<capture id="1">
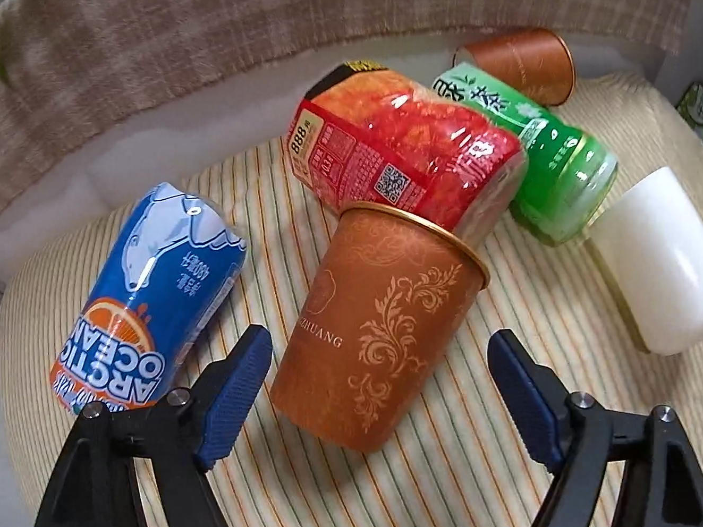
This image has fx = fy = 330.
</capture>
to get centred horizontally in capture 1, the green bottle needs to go left.
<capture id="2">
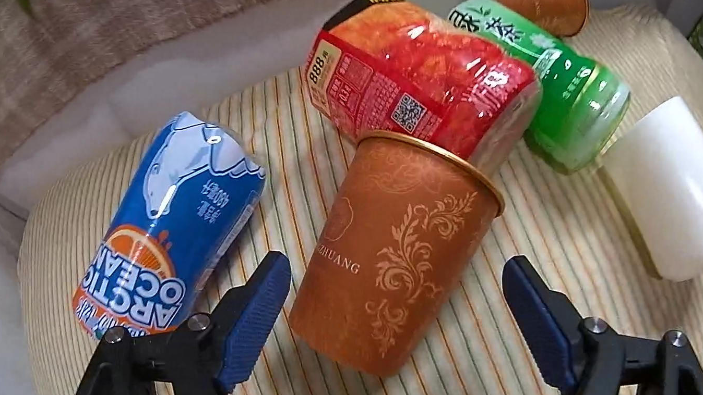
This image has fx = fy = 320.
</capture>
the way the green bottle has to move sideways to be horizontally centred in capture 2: left.
